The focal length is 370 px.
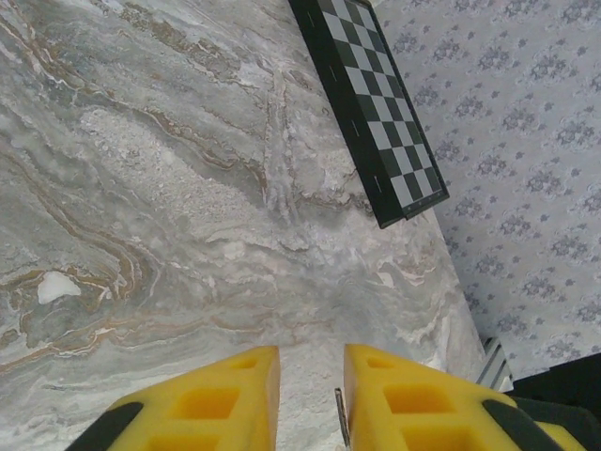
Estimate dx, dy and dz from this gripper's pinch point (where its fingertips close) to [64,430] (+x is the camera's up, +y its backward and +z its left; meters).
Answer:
(-0.075, -0.101, 0.127)

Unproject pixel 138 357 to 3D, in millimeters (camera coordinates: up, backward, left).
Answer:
(-85, -235, 103)

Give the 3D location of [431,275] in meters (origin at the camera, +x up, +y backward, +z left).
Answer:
(-0.076, -0.560, -0.203)

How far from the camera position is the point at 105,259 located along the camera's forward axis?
239 millimetres

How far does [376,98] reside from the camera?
50.4 centimetres

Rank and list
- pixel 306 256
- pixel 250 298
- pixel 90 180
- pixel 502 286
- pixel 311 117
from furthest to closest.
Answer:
pixel 502 286 > pixel 311 117 > pixel 306 256 > pixel 250 298 > pixel 90 180

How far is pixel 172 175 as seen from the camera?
294 millimetres

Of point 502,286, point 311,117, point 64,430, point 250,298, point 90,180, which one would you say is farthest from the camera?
point 502,286

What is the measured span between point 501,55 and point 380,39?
0.206 m

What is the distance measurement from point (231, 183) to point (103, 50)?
14.3cm

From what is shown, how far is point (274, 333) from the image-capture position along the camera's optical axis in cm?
32.0

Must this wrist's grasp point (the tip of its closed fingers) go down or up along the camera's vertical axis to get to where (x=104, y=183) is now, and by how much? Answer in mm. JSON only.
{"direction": "up", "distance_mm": 63}

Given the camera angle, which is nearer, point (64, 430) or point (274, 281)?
point (64, 430)

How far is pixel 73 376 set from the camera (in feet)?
0.681

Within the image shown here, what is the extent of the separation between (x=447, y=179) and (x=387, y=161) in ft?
0.845

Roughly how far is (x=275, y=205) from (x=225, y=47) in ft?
0.569

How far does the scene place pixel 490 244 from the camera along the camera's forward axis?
642 mm

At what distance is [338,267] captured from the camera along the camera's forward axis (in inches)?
16.07

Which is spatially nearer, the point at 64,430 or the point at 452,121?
the point at 64,430

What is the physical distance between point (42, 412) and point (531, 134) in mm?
687

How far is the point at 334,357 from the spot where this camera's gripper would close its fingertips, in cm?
28.5

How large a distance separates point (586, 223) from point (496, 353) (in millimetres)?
257

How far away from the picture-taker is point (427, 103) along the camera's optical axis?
680 millimetres

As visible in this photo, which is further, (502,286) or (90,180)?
(502,286)

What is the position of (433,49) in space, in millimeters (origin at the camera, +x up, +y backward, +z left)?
(321, -665, -246)

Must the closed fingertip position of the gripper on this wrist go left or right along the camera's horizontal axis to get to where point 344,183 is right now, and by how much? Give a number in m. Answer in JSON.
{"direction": "right", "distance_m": 0.055}

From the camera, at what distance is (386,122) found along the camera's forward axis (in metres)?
0.504
